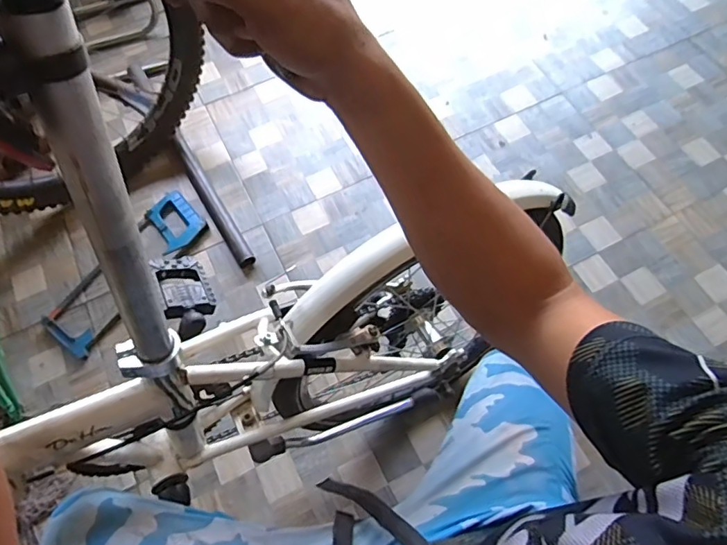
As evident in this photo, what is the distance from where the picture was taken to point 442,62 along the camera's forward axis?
1.351m

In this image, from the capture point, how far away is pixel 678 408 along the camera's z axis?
0.890 feet

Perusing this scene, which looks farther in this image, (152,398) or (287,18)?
(152,398)

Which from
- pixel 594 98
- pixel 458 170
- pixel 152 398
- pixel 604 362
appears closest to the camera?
pixel 604 362

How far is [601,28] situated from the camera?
135.4 cm

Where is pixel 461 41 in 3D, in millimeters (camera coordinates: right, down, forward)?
(259, -610, 1378)

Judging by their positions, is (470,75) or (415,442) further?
(470,75)

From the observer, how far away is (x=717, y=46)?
4.306ft

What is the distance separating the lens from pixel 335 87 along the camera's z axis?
1.040 feet

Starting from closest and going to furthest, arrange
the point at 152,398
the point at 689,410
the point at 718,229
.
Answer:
the point at 689,410, the point at 152,398, the point at 718,229

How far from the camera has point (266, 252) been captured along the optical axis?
110.6cm

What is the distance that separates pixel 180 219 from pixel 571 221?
0.831m

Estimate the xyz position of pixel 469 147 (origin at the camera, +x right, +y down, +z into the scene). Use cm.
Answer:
(24.5, -29.0, 121.1)

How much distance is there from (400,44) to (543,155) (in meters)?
0.536

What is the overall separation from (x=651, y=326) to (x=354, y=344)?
2.307 ft

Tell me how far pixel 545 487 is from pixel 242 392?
402 mm

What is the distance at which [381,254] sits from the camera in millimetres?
560

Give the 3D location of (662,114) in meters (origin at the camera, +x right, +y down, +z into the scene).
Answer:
(0.696, -0.369, 1.217)

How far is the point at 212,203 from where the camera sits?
44.16 inches

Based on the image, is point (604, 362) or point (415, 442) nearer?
point (604, 362)

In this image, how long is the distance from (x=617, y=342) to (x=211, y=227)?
95.7cm

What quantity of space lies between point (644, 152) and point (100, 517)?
1222 mm

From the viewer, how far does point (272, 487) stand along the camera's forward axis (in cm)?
89.8
